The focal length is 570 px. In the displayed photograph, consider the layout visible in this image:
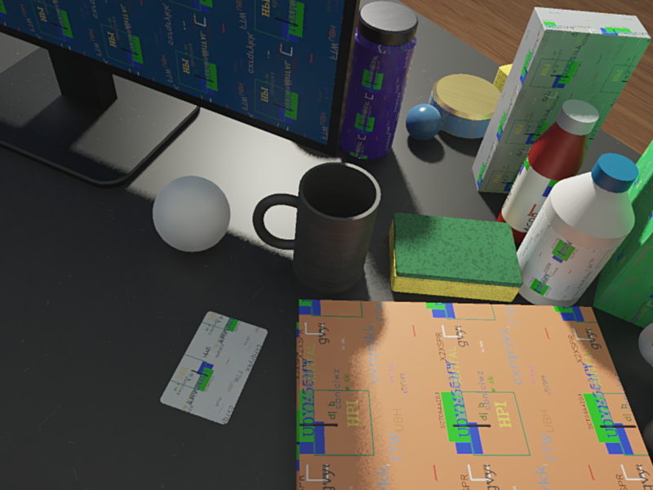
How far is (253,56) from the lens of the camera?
471 millimetres

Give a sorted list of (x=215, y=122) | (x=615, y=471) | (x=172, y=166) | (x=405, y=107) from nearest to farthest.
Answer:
1. (x=615, y=471)
2. (x=172, y=166)
3. (x=215, y=122)
4. (x=405, y=107)

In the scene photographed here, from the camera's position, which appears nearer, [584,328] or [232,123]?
[584,328]

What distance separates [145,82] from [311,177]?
7.98 inches

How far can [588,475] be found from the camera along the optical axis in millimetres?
389

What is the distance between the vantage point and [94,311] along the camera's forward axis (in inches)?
18.63

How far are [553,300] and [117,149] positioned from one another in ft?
1.46

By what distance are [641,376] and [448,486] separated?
21.9cm

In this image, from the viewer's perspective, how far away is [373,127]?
0.58m

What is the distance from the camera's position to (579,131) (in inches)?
18.49

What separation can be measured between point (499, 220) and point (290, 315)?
23.8cm

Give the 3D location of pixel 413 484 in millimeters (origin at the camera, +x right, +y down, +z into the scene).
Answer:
(57, 156, 374)

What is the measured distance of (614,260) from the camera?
522mm

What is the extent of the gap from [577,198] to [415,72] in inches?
14.05

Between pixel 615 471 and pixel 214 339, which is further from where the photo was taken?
pixel 214 339

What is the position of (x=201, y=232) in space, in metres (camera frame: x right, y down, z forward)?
(-0.105, -0.011, 0.481)

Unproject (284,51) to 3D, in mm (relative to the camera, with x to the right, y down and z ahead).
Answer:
(-33, -153, 455)

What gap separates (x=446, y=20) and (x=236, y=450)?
205.8 centimetres

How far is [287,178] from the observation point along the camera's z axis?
1.948 feet

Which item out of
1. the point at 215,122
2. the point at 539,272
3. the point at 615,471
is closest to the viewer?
the point at 615,471

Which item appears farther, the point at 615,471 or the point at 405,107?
the point at 405,107

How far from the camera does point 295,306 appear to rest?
0.49m

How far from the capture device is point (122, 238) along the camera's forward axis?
0.52 metres
